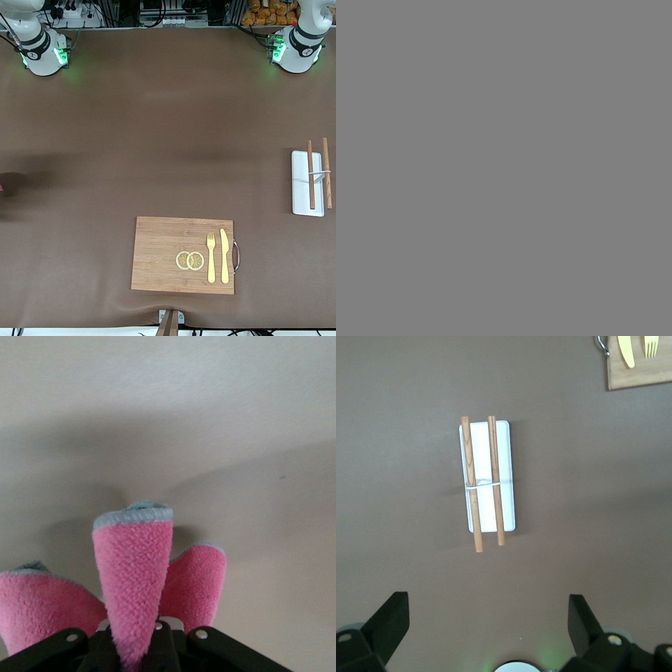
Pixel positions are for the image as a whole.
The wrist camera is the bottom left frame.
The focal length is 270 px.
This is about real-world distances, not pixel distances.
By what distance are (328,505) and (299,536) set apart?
0.042 meters

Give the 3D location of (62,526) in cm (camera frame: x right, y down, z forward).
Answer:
(-10.1, 2.1, 25.7)

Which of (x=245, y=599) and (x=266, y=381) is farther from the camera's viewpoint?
(x=245, y=599)

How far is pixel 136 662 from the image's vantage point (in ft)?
0.316

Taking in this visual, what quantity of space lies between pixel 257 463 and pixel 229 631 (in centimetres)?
19.8

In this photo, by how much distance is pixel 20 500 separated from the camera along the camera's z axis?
24.5 cm

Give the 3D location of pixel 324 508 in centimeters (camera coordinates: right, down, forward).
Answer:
(15.7, 0.5, 27.3)

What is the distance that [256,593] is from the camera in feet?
0.986

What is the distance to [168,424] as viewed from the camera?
23.4 cm

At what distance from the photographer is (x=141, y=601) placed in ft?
0.342

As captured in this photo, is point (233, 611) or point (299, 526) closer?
point (299, 526)

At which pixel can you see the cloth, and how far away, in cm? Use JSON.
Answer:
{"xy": [133, 568], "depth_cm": 10.5}

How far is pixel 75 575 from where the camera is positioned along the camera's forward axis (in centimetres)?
27.5

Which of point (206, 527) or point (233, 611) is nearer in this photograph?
point (206, 527)

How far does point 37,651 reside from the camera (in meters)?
0.099

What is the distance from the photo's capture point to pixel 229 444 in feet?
0.800

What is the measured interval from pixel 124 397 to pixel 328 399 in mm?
177

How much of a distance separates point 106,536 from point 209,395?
0.561 feet
